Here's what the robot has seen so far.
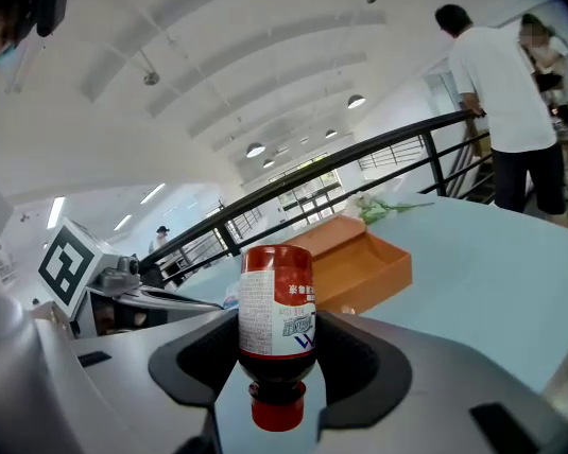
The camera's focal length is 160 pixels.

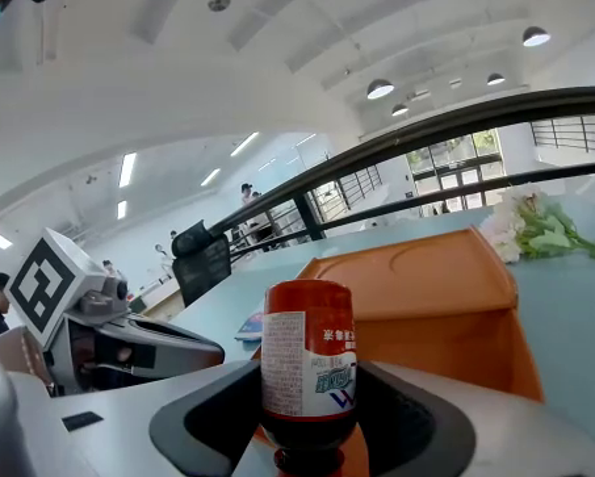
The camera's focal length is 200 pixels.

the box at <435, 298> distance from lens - 0.14 meters.
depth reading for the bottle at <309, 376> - 0.07 meters.
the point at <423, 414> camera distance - 0.04 meters.
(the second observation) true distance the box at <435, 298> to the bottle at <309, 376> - 0.13 meters.
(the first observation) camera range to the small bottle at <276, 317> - 0.07 meters.
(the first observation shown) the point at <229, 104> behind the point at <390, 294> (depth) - 2.83 meters.
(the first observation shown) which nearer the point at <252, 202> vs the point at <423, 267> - The point at <423, 267>.
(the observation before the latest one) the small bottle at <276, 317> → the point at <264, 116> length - 4.84 meters.
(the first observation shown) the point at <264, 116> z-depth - 3.80 meters.
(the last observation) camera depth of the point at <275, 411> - 0.06 meters.
